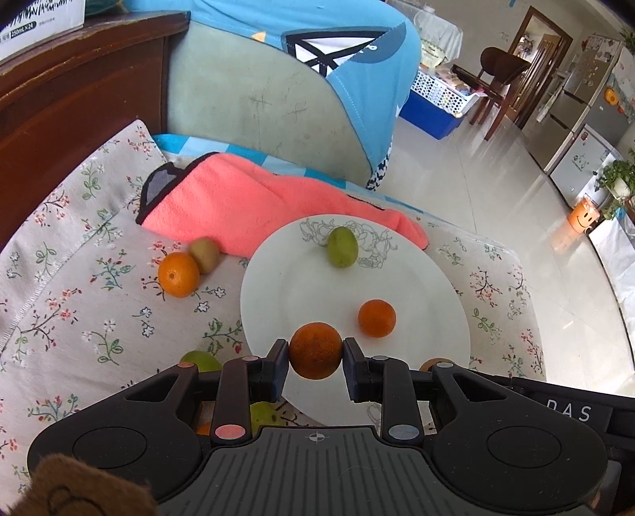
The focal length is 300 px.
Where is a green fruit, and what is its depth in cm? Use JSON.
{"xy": [342, 248], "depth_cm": 25.1}
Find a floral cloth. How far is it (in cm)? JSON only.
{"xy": [89, 323], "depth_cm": 17.5}
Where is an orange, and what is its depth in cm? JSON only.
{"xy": [179, 276], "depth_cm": 19.9}
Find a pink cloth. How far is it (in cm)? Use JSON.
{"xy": [232, 201], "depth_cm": 25.4}
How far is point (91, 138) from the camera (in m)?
0.225
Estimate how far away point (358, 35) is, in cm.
23.9
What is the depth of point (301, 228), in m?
0.267
